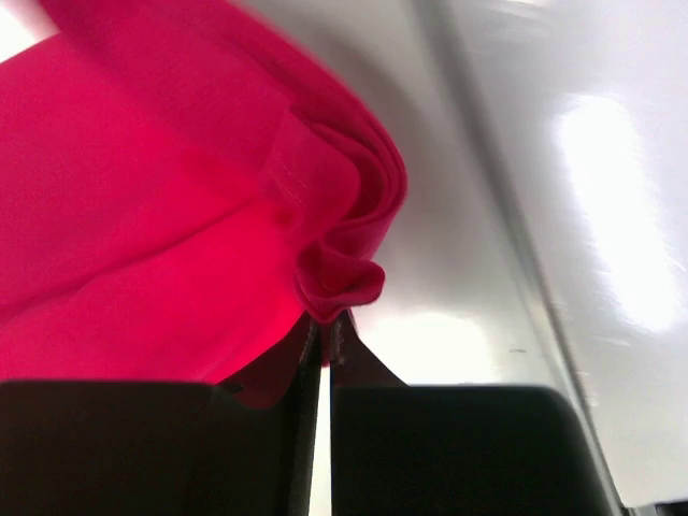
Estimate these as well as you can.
**Question:** How far is pixel column 406, row 229 from me, looking through this camera? Tell me briefly.
**Answer:** About 20.8 cm.

**Question:** Using depth, how far is pixel column 461, row 340 from pixel column 685, row 347? Tell me briefly.
**Answer:** Looks like 9.7 cm.

**Question:** Depth to pixel column 460, row 274, please. Tell me briefly.
**Answer:** Maybe 20.7 cm.

**Question:** depth from camera for pixel column 685, row 347
Tell me briefly.
**Answer:** Roughly 18.8 cm.

**Question:** Estimate how far pixel column 490, row 335 lies from pixel column 438, row 82 in the physical scene. Tell me briefly.
**Answer:** Best guess: 12.4 cm.

**Question:** What's the depth to pixel column 491, row 339? Tell me briefly.
**Answer:** 21.1 cm.

**Question:** Give the depth of pixel column 438, row 82 relative to the camera. Tell me briefly.
**Answer:** I'd estimate 19.0 cm.

**Question:** Depth of pixel column 490, row 335 from the viewer? Tell me briefly.
**Answer:** About 21.1 cm.

